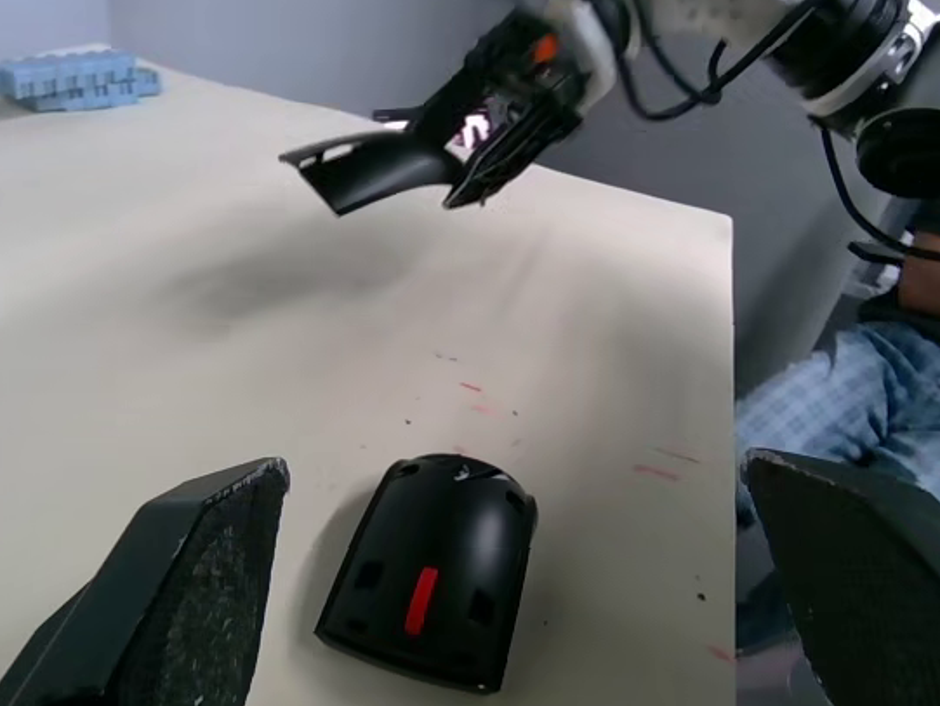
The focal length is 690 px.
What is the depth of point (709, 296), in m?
0.502
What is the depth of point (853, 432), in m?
0.917
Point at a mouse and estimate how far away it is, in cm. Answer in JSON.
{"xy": [423, 604], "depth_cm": 20.2}
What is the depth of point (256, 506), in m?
0.091
